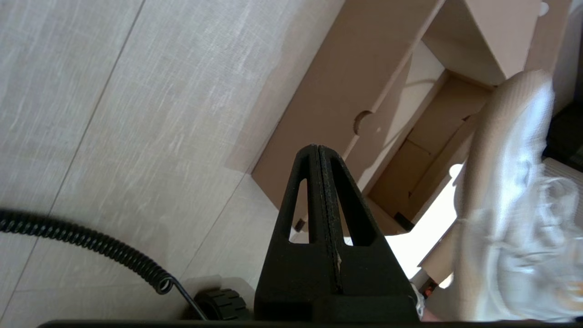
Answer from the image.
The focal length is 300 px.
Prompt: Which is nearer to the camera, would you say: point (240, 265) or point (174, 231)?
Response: point (174, 231)

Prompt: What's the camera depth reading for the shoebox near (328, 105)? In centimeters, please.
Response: 31.2

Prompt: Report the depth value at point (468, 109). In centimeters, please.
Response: 46.9

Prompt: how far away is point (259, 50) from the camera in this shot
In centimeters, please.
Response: 28.4

